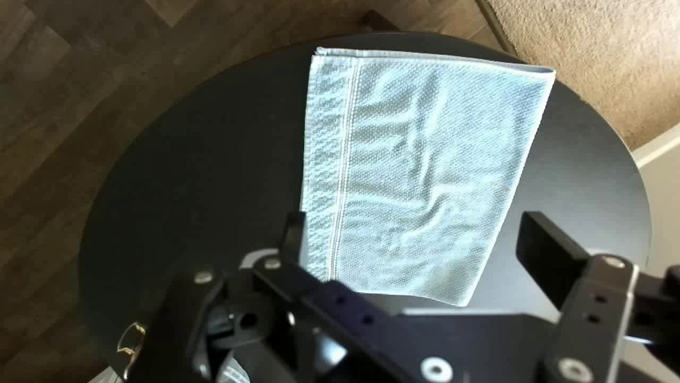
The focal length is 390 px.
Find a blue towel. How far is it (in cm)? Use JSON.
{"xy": [421, 120], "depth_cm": 53.8}
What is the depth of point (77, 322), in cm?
187.3
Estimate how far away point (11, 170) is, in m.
1.48
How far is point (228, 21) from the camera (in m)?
1.26
